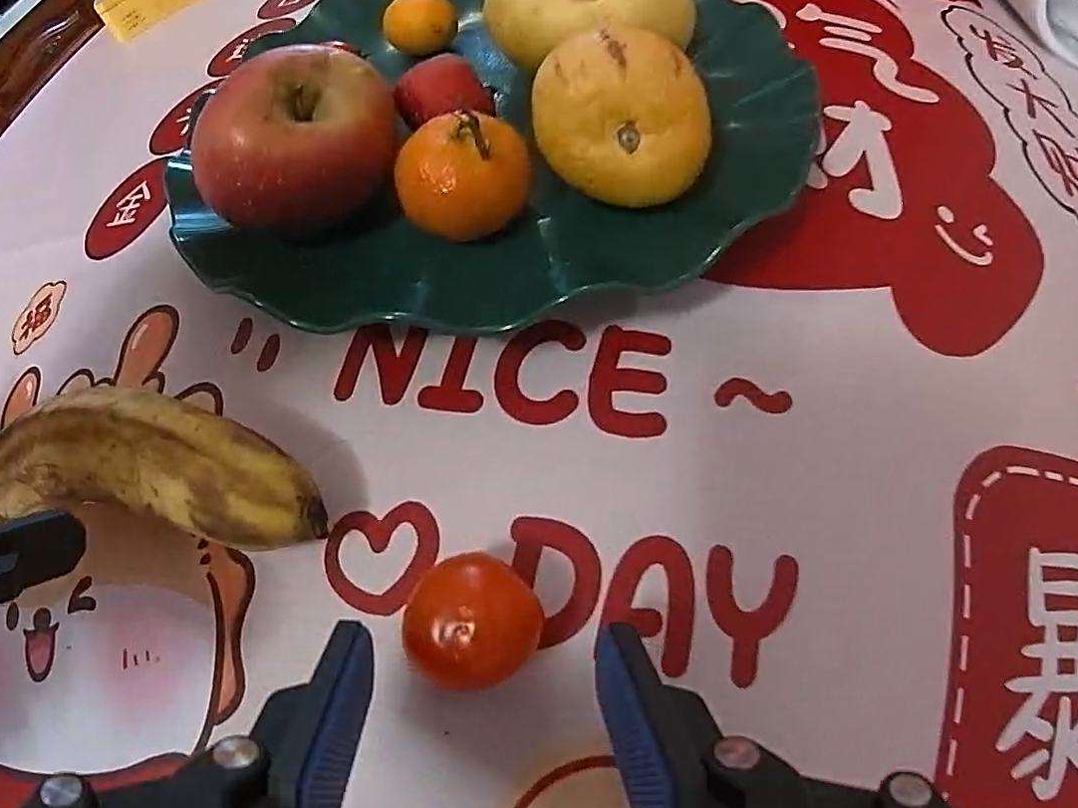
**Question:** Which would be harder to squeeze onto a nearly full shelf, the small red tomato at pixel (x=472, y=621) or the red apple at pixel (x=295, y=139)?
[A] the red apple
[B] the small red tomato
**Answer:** [A] the red apple

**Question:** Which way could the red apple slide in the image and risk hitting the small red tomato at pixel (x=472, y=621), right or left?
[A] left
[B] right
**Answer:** [B] right

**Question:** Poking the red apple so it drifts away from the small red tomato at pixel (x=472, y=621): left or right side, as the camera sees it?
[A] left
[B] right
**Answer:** [B] right

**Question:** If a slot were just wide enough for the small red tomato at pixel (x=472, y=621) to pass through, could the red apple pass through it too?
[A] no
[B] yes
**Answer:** [A] no

